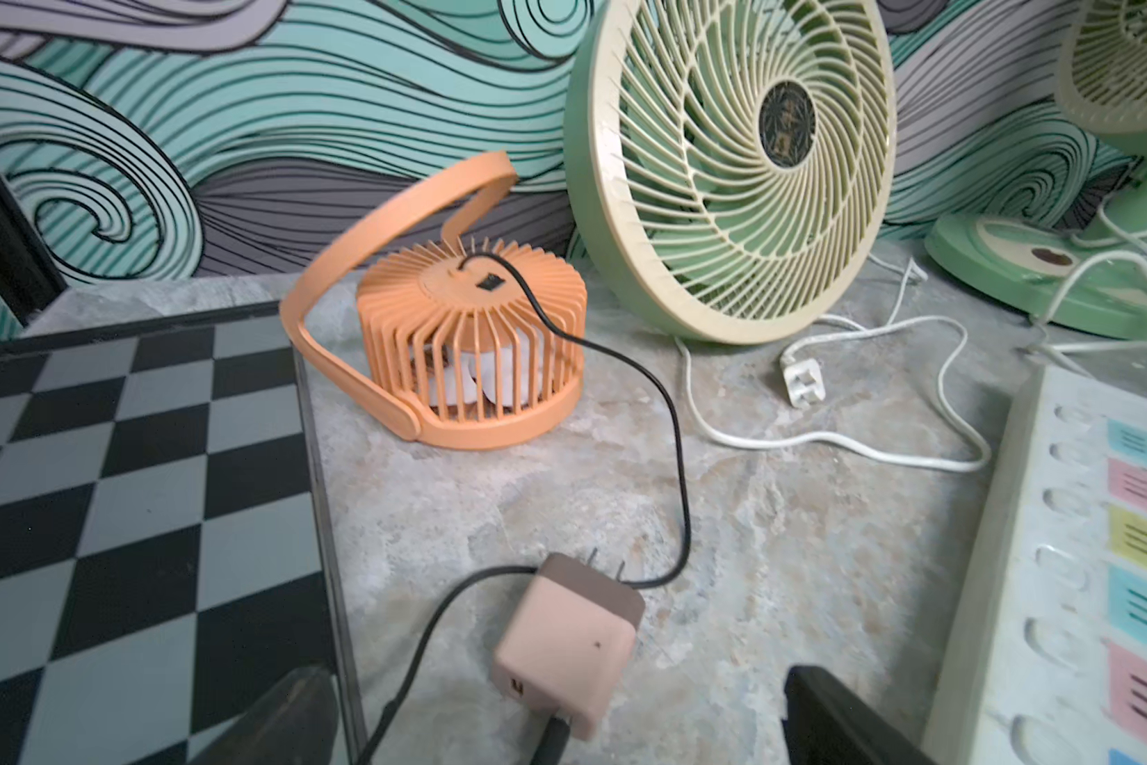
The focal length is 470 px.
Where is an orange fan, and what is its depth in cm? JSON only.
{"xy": [475, 377], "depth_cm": 22.3}
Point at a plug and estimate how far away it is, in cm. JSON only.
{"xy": [568, 641], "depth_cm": 15.4}
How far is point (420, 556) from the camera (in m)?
0.200
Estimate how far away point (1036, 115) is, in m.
0.493
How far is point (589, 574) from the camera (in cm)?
17.1
